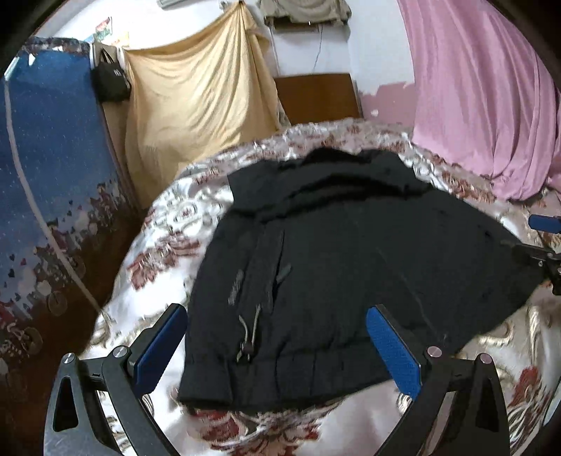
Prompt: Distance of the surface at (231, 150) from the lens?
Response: 1032 millimetres

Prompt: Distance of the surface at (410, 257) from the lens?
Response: 255 millimetres

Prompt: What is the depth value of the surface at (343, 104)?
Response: 1590 millimetres

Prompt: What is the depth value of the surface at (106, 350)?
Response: 164 millimetres

